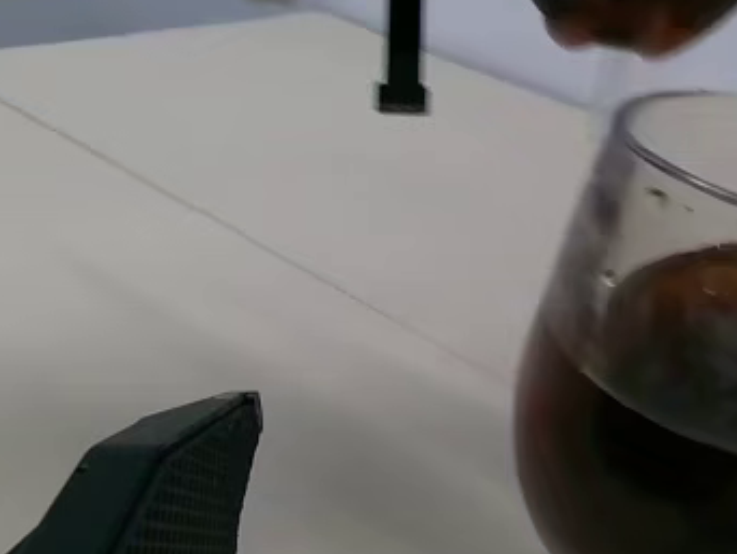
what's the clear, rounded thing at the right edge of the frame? It's a stemless-style glass with dark liquid in it.
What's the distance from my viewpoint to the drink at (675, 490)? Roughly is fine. 13 centimeters.
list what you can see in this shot glass of dark liquid, white surface, black ridged gripper finger, black bar, blurry brownish thing at top right
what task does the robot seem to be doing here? unclear, maybe reaching for or handling a glass
